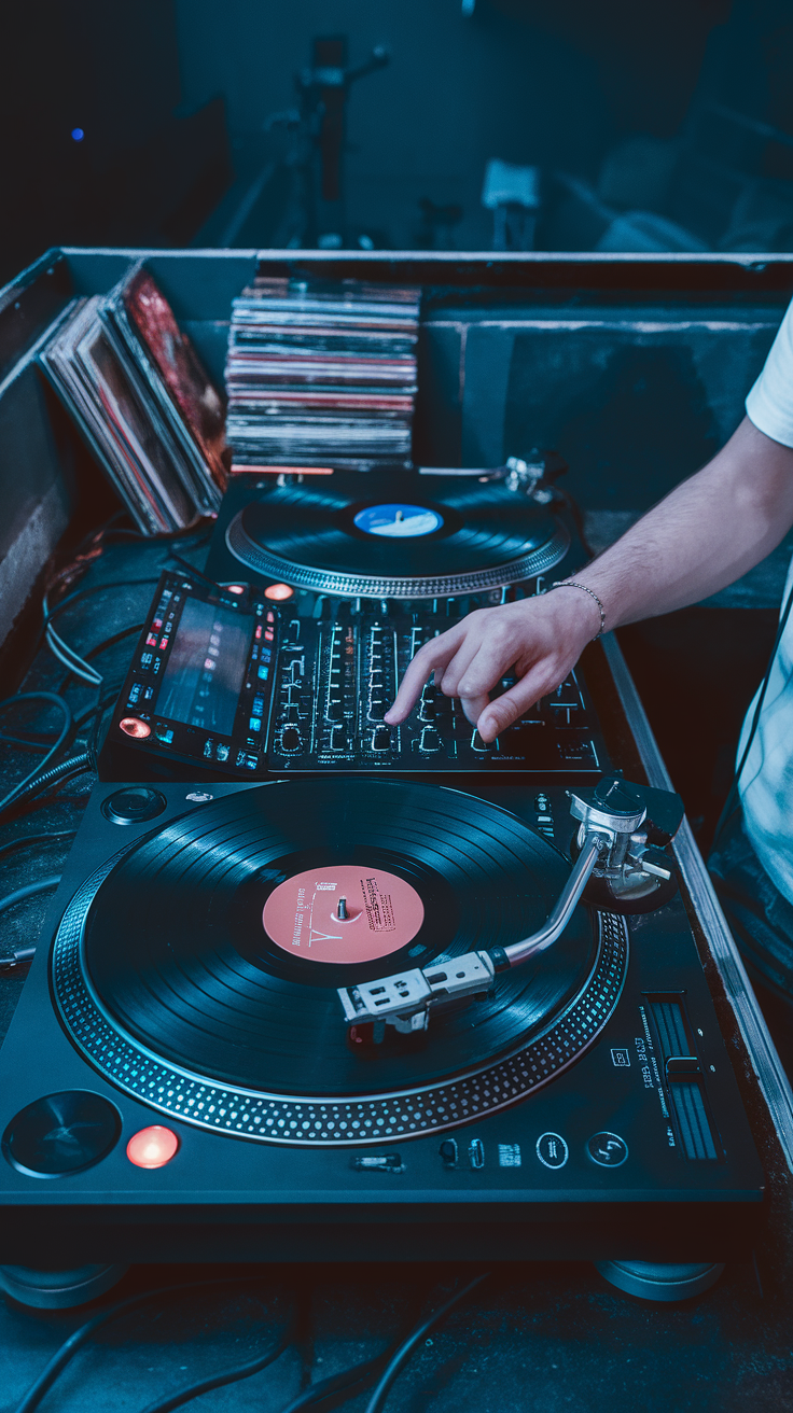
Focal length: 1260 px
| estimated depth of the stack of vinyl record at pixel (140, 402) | 54.1 inches |
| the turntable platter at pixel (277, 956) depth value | 28.8 inches |
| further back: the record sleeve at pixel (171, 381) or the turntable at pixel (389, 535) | The record sleeve |
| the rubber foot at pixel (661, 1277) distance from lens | 26.2 inches |
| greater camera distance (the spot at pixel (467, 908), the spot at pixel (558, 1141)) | The spot at pixel (467, 908) |
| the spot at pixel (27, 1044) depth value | 27.2 inches |
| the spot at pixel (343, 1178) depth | 25.1 inches |
